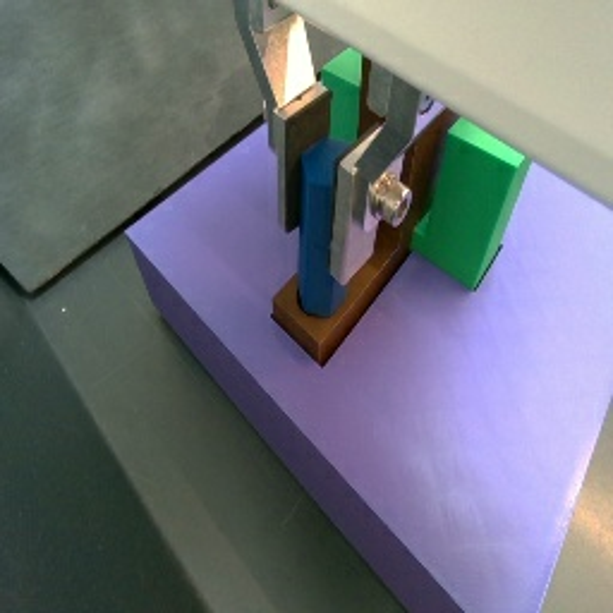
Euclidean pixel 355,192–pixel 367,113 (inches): 2.8
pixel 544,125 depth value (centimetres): 6.2
